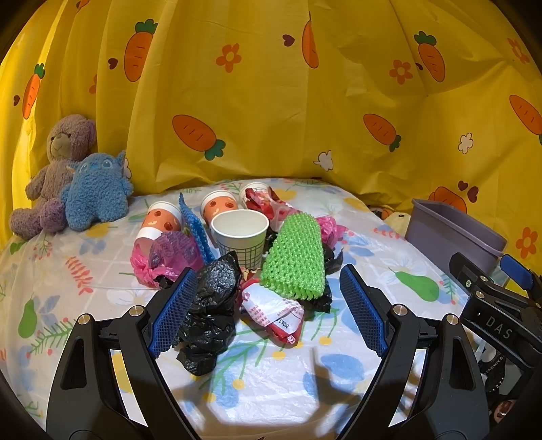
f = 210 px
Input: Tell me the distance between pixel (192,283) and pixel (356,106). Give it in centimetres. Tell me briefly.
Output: ~63.2cm
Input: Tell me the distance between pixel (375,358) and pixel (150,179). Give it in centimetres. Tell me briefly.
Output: ~53.1cm
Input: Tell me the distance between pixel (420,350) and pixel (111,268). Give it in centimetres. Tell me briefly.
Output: ~43.5cm
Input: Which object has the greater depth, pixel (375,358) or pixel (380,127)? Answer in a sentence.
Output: Pixel (380,127) is the farther one.
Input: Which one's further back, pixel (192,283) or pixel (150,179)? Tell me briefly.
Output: Probably pixel (150,179).
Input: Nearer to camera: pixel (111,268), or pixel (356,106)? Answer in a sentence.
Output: Pixel (111,268) is in front.
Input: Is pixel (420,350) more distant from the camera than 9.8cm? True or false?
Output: true
